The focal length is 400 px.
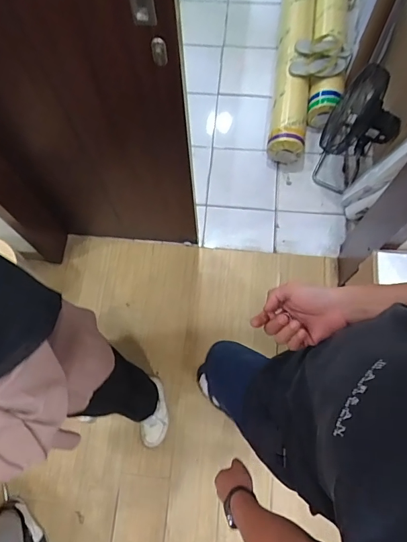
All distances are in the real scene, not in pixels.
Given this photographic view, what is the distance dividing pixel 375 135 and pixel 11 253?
4.837 ft

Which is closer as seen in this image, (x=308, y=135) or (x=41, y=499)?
(x=41, y=499)

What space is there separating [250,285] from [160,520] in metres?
0.949

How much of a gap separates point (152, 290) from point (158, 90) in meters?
0.914

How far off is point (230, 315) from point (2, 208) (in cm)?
93.2

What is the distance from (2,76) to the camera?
88.9cm

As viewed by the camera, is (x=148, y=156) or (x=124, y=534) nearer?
(x=148, y=156)

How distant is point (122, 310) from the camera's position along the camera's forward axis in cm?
162.8

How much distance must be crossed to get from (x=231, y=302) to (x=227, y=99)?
108.2 cm

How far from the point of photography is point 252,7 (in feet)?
6.715

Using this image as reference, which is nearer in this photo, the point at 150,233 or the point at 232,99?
the point at 150,233

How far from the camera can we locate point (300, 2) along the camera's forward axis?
187.0 centimetres

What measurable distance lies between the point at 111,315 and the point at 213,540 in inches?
35.51

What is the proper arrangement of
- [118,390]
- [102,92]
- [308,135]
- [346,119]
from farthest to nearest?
[308,135], [346,119], [118,390], [102,92]

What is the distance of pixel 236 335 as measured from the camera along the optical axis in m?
1.564

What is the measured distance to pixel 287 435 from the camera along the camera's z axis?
19.91 inches

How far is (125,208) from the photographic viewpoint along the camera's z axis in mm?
1485

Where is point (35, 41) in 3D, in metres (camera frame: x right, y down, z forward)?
(-0.334, -0.456, 0.789)

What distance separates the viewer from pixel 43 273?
64.93 inches

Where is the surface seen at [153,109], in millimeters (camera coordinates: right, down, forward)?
(-124, -399, 987)

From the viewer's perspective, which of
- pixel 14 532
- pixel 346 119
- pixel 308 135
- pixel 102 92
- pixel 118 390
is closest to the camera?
pixel 102 92

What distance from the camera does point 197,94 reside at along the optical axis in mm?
2035

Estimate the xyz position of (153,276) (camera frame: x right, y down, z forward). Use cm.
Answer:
(-21.3, 2.5, 168.1)
